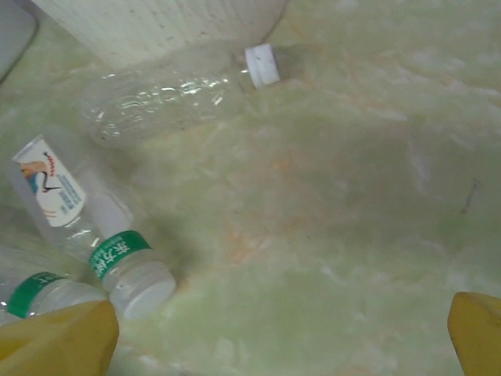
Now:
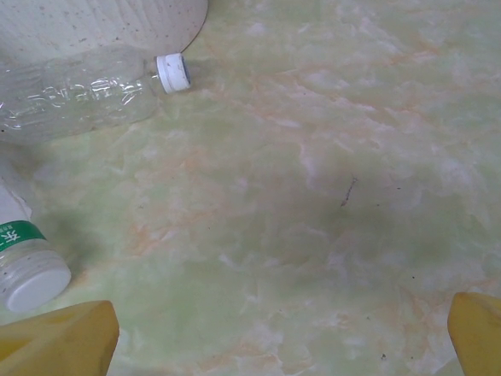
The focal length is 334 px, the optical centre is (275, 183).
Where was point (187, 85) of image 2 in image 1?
[277, 79]
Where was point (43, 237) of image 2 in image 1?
[148, 246]
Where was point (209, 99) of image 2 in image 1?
[299, 90]
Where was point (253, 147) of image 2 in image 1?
[351, 144]
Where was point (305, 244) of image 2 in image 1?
[419, 259]
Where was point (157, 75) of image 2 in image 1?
[246, 70]
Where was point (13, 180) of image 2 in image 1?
[116, 187]
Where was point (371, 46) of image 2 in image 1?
[492, 12]
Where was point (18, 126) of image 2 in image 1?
[116, 133]
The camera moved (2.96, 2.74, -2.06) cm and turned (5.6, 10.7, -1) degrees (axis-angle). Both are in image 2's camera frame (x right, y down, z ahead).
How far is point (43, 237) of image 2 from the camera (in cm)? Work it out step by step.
Same point in image 1: (148, 246)
Lens distortion: small
Corrected for the turn = (148, 246) rotated by (-5.6, -10.7, 1) degrees = (64, 286)
Parallax in y = 286 - 237 = 49 px
Pixels from centre = 286 - 183 = 103 px
Depth = (focal length · move down - pixels from centre · move ahead) / parallax = (334 · 2.74 - 103 · (-2.06)) / 49 = (915.16 - (-212.18)) / 49 = 1127.34 / 49 = 23.0 cm
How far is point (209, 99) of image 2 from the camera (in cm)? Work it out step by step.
Same point in image 1: (299, 90)
Lens distortion: small
Corrected for the turn = (299, 90) rotated by (-5.6, -10.7, 1) degrees = (238, 124)
Parallax in x = 238 - 209 = 29 px
Pixels from centre = 238 - 275 = -37 px
Depth = (focal length · move right - pixels from centre · move ahead) / parallax = (334 · 2.96 - (-37) · (-2.06)) / 29 = (988.64 - 76.22) / 29 = 912.42 / 29 = 31.5 cm
